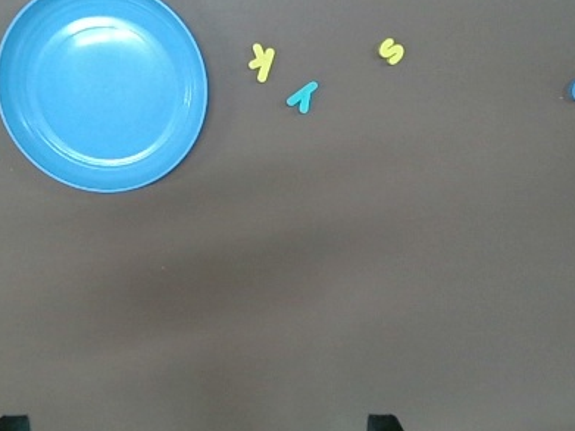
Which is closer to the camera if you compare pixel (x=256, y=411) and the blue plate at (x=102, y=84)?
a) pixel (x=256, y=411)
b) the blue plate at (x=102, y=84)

b) the blue plate at (x=102, y=84)

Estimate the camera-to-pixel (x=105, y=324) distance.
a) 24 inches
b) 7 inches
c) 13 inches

a) 24 inches

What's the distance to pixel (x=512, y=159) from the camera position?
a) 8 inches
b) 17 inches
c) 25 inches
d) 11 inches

c) 25 inches

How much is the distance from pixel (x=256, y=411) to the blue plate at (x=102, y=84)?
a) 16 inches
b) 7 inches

a) 16 inches

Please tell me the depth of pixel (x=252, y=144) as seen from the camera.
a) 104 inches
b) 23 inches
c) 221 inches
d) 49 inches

b) 23 inches

